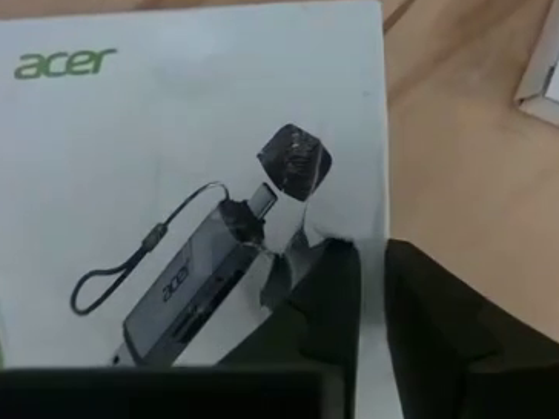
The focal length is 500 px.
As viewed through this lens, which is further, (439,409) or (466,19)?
(466,19)

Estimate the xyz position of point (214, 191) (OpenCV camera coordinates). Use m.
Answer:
(-0.013, -0.004, 0.103)

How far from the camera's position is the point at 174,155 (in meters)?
0.103

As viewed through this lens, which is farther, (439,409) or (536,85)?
(536,85)

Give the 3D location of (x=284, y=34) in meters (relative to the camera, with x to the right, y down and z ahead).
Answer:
(0.001, -0.036, 0.100)

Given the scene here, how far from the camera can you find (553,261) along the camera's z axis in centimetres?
10.1

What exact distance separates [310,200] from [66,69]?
5.6 cm

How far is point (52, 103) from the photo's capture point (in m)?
0.104

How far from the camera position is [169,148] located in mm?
103

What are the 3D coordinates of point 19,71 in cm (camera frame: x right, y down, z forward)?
(-5.2, -2.8, 10.4)

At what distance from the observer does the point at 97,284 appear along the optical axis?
10.6 centimetres

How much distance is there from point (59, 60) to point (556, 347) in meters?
0.102

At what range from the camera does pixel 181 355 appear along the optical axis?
10.5 centimetres

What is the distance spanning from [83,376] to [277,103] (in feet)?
0.238

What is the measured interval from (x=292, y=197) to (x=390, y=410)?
0.158 feet

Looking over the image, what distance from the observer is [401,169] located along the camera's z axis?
10.2 centimetres

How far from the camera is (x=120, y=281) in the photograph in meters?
0.105

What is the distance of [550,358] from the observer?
0.191 feet

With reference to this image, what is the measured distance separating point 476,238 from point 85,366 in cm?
8.4

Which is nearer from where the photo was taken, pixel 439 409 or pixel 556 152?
pixel 439 409

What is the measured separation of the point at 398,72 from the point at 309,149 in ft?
0.081
